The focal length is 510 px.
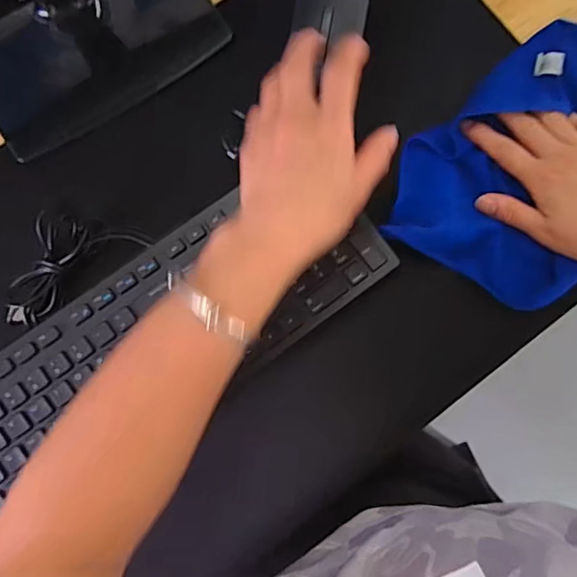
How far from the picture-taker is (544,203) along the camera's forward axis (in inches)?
14.60

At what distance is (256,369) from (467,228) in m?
0.20

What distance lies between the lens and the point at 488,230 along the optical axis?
39.0 centimetres

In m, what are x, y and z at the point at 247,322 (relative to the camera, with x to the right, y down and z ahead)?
(-0.022, 0.020, 0.307)

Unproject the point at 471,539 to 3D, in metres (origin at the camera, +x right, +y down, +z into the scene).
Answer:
(0.109, 0.148, 0.285)

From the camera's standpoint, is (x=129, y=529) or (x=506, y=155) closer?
(x=129, y=529)

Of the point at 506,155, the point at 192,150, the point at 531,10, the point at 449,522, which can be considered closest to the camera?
the point at 449,522

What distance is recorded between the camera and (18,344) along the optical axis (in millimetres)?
418

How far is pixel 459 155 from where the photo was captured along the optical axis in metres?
0.40

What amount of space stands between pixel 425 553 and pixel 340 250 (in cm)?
21.8

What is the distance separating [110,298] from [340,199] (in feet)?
0.67

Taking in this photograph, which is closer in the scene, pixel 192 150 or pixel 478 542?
pixel 478 542

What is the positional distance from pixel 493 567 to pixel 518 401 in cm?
68.3

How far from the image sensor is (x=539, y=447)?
33.15 inches

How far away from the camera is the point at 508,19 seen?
0.43 meters

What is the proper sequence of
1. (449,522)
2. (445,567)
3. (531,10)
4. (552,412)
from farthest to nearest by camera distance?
1. (552,412)
2. (531,10)
3. (449,522)
4. (445,567)

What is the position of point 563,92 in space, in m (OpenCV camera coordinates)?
(0.229, -0.162, 0.392)

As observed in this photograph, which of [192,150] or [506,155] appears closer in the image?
[506,155]

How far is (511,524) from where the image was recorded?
0.980 feet

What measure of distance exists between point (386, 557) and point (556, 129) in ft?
1.12

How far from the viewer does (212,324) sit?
291mm

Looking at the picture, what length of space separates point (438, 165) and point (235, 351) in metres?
0.22

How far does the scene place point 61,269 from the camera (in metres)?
0.42
